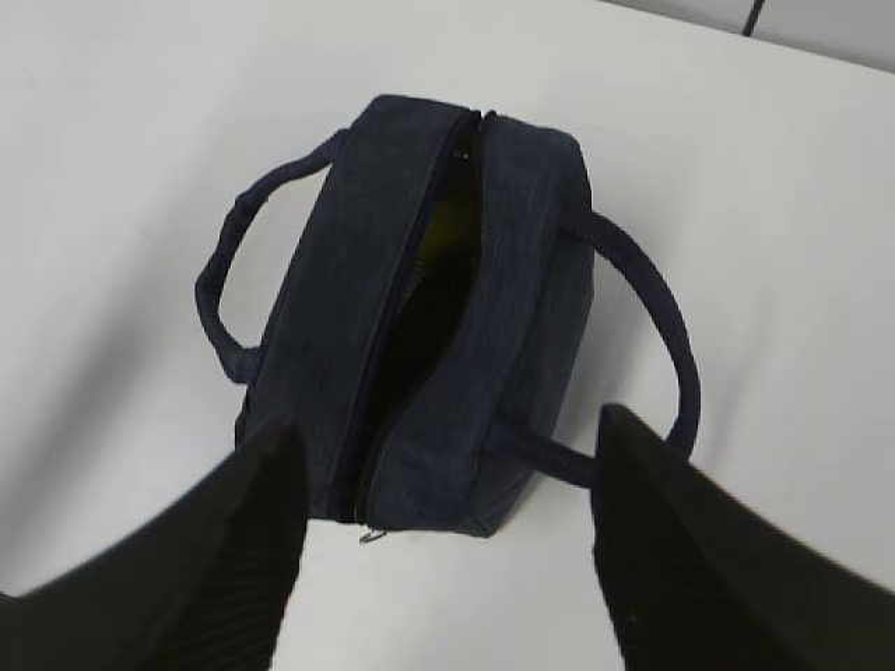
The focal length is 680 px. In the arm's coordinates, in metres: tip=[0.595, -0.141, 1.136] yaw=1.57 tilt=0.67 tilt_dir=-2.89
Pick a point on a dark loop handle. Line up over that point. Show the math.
Dark loop handle: at (546, 455)
Spot straight below the gripper: (520, 458)
Gap right in the image ≈ 0.010 m
Gap up in the image ≈ 0.002 m
Image right, in the arm's axes = (cos(yaw), sin(yaw)) = (cos(1.57), sin(1.57)) = (0.001, 1.000)
Image up, in the arm's axes = (-sin(yaw), cos(yaw)) = (-1.000, 0.001)
Move = gap right * image right + gap up * image up = 0.010 * (0.001, 1.000) + 0.002 * (-1.000, 0.001) = (-0.002, 0.010) m
Goal = tip + move = (0.595, -0.141) + (-0.002, 0.010) = (0.593, -0.131) m
Distance to move = sqrt((-0.002)^2 + 0.010^2) = 0.010 m
Already lined up (within 0.02 m)? 0.010 < 0.02, so yes
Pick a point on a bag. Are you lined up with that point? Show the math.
Bag: at (452, 373)
Spot straight below the gripper: (520, 458)
Gap right in the image ≈ -0.028 m
Gap up in the image ≈ 0.036 m
Image right, in the arm's axes = (cos(yaw), sin(yaw)) = (cos(1.57), sin(1.57)) = (0.001, 1.000)
Image up, in the arm's axes = (-sin(yaw), cos(yaw)) = (-1.000, 0.001)
Move = gap right * image right + gap up * image up = -0.028 * (0.001, 1.000) + 0.036 * (-1.000, 0.001) = (-0.036, -0.028) m
Goal = tip + move = (0.595, -0.141) + (-0.036, -0.028) = (0.559, -0.169) m
Distance to move = sqrt((-0.036)^2 + (-0.028)^2) = 0.046 m
Lined up (within 0.02 m)? 0.046 >= 0.02, so no
